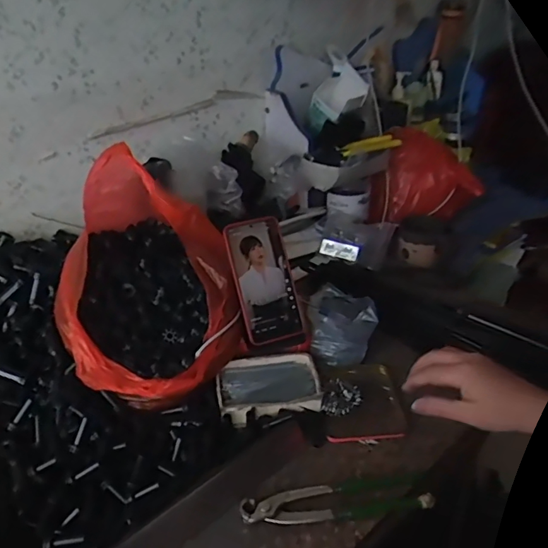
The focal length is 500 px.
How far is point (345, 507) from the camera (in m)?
0.51
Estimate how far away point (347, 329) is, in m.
0.70
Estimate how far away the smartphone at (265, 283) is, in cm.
66.4
